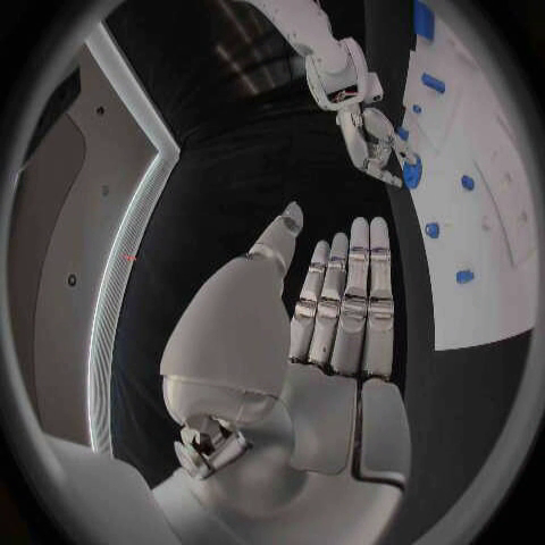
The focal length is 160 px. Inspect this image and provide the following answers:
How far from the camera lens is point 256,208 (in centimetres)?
74.6

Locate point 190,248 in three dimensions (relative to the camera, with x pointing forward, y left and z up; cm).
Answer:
(78.2, 47.0, 11.2)

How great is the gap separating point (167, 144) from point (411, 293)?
6.441 feet

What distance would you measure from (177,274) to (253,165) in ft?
2.22

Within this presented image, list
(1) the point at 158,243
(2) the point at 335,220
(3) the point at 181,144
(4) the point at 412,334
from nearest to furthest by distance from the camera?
(4) the point at 412,334 < (2) the point at 335,220 < (1) the point at 158,243 < (3) the point at 181,144

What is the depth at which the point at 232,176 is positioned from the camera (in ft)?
2.91

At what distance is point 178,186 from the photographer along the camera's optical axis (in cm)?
105.8

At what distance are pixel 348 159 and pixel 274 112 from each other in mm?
742

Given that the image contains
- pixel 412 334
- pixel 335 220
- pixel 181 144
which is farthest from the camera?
pixel 181 144

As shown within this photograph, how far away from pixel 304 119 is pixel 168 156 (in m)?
1.32

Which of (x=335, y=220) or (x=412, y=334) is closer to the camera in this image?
(x=412, y=334)

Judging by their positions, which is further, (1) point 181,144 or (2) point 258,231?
(1) point 181,144

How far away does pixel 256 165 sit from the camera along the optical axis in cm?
86.4

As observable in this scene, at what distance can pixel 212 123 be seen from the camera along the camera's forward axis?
3.933 ft

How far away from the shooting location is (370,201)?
59.5 centimetres

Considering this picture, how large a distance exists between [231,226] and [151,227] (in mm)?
810

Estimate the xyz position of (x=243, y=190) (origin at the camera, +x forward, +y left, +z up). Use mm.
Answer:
(816, 179, 372)

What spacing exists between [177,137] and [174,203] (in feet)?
2.76

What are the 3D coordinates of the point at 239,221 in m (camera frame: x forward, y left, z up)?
(0.746, 0.181, 0.204)

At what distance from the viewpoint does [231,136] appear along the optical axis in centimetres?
109.7

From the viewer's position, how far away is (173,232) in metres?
0.88

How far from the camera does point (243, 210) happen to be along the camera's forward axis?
762 mm
